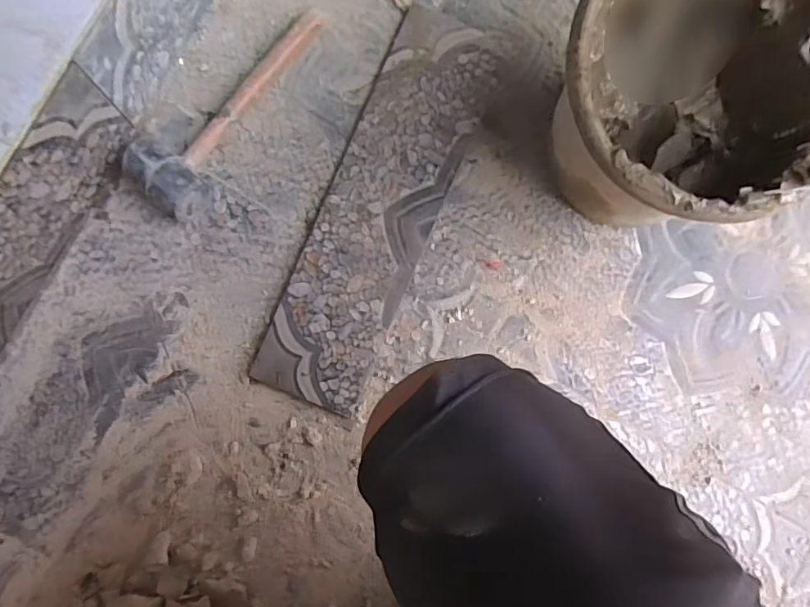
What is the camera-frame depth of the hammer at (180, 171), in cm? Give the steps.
Edge pixels: (306, 12), (166, 216)
True size parallel to the image plane ≈ 28.6 cm
Size in the image = sqrt((306 - 166)^2 + (216 - 12)^2) = 247 px
Focal length ≈ 510 px
Distance from the camera = focal length * true size / size in the image = 510 * 28.6 / 247 = 59.1 cm
